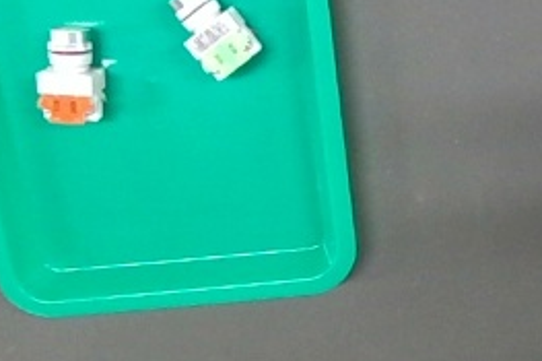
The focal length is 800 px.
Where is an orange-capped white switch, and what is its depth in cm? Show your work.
Location: (73, 85)
Opposite edges: (70, 27), (70, 124)
Apparent span = 124 - 27 = 97 px
True span ≈ 6.6 cm
Distance from the camera = focal length · true span / apparent span = 800 · 6.6 / 97 = 54.4 cm
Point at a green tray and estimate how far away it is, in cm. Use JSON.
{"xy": [205, 194], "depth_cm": 58.8}
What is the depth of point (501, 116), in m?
0.576
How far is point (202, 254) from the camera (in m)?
0.602
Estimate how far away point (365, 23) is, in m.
0.555
